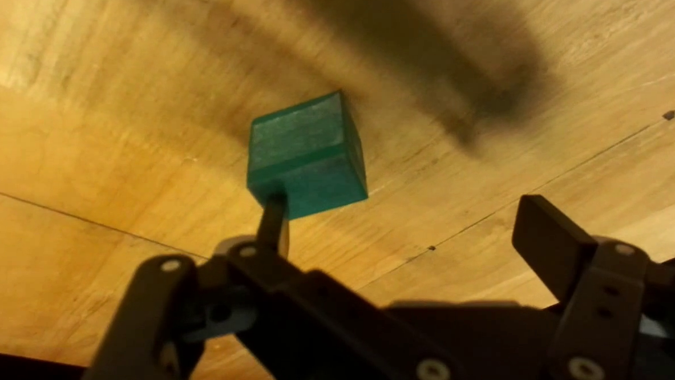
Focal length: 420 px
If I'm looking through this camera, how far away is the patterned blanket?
Not in frame
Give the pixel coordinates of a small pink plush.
Not in this picture
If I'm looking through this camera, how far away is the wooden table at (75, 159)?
About 17.9 cm
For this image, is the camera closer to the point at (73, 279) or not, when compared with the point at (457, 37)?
No
